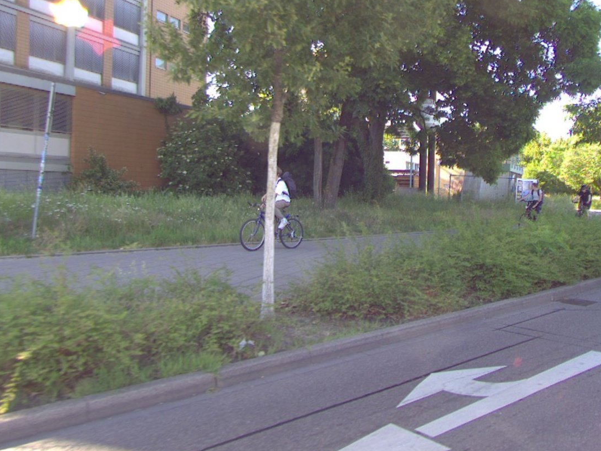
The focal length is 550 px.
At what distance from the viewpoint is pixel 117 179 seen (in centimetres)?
2196

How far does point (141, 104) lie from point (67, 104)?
3.65 metres

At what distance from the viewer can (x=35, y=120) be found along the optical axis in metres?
20.3

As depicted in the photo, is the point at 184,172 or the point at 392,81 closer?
the point at 392,81

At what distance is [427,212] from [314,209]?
4.47 m

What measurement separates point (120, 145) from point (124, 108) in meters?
1.53

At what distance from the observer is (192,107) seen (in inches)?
215

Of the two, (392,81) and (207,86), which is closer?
(207,86)

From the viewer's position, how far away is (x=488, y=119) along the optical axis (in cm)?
1854

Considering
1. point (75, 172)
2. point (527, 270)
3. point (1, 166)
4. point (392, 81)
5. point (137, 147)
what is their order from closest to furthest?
point (527, 270)
point (392, 81)
point (1, 166)
point (75, 172)
point (137, 147)

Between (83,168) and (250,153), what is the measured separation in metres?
9.73

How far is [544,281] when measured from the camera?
8672 millimetres

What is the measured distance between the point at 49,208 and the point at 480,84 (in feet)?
40.9

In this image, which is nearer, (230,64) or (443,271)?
(230,64)

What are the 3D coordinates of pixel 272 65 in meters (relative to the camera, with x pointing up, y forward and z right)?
(1.50, 5.30, -0.27)

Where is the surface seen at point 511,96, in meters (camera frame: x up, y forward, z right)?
(4.84, 21.10, 8.23)

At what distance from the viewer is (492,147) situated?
21.8 meters

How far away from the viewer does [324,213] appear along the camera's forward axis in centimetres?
1708

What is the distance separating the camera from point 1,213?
10559 mm

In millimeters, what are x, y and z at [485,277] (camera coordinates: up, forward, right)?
(-736, 8110, 2725)

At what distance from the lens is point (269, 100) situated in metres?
5.63

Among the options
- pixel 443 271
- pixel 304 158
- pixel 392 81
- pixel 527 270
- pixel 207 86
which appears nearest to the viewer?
pixel 207 86

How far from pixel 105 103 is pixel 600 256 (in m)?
19.4
